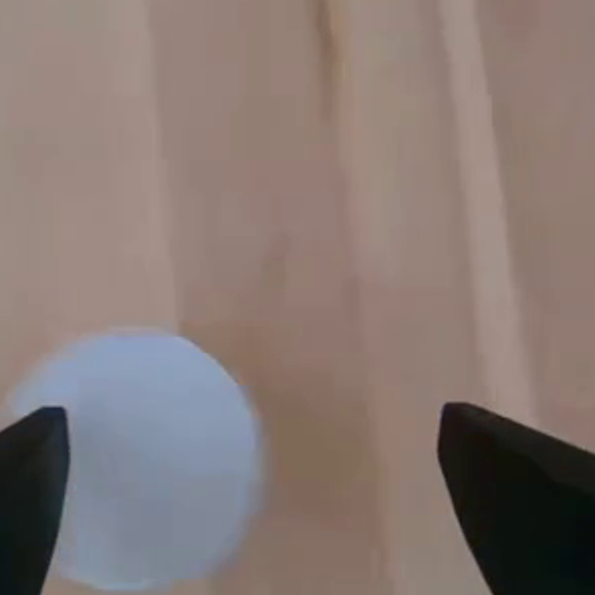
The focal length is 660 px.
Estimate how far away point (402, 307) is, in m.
0.18
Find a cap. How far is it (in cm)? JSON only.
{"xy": [136, 456], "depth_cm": 11.4}
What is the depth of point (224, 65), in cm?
19.0
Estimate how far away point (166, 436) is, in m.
0.12
